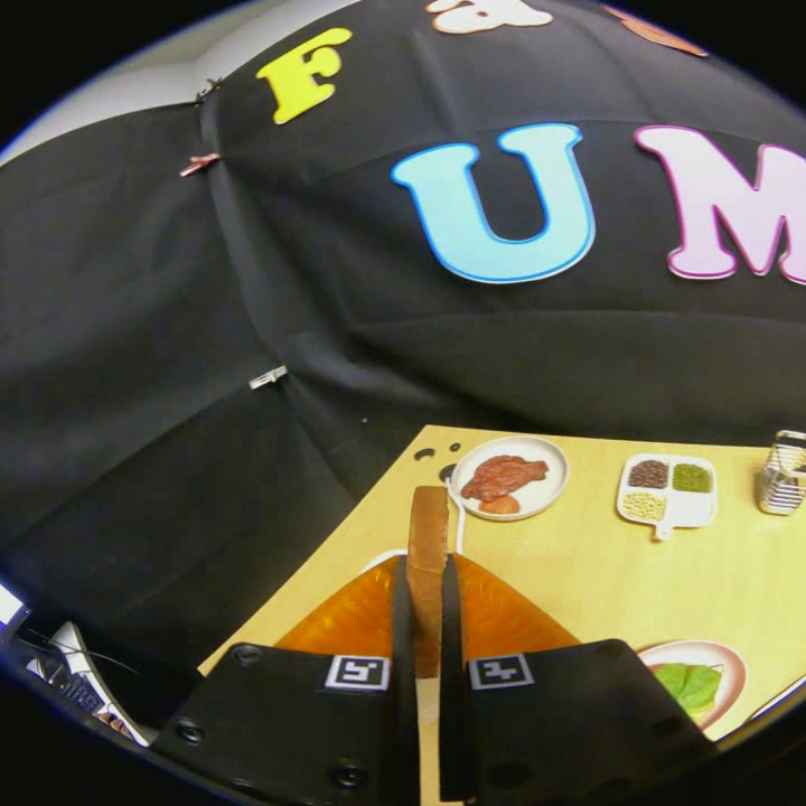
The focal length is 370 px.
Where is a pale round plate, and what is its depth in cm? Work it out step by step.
Position in the image: (533, 449)
Opposite edges: (450, 478), (566, 478)
Span in the image = 566 - 450 = 116 px
True span ≈ 20.5 cm
Distance = focal length × true span / span in the image = 370 × 20.5 / 116 = 65.4 cm
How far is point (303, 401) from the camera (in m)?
0.958
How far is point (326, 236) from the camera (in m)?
0.678
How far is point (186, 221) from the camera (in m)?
0.610
